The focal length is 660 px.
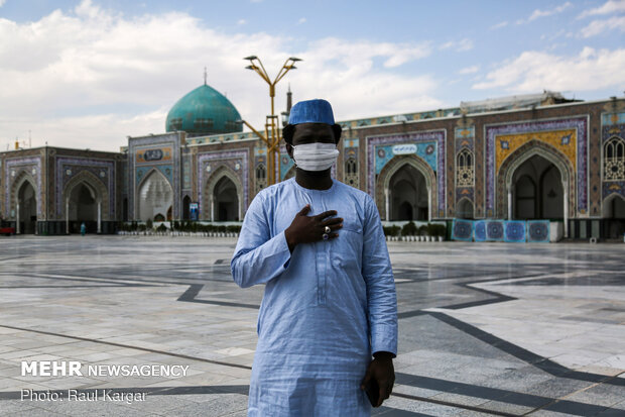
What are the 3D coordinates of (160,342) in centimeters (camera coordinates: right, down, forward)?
(-113, 100, 493)

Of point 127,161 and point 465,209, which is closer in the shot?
point 465,209

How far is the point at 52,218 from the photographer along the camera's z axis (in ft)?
122

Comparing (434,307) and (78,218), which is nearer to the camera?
(434,307)

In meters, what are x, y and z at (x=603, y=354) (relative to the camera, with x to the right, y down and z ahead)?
(2.01, 1.01, 4.57)

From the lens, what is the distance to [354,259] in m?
1.95

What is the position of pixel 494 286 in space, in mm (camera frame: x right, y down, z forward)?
(2498, 1066, 9102)

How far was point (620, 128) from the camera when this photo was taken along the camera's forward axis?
75.9 ft

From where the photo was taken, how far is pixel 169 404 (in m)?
3.35

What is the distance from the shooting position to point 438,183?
27.8 m

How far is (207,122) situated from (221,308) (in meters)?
34.0

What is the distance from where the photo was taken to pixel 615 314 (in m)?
6.40

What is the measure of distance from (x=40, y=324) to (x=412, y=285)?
16.9 ft

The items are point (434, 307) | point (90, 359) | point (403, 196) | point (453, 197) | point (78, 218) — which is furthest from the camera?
point (78, 218)

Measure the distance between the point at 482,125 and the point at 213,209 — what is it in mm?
15948

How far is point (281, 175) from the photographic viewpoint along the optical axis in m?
32.5

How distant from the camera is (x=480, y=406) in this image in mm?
3334

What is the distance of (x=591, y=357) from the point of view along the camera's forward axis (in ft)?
14.7

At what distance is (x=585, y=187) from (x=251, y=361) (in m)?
22.2

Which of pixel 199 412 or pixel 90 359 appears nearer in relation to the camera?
pixel 199 412

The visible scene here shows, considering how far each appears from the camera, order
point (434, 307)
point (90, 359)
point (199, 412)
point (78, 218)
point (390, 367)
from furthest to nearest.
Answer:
point (78, 218)
point (434, 307)
point (90, 359)
point (199, 412)
point (390, 367)

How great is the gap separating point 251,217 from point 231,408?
5.17ft

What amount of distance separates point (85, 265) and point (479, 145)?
58.1 feet
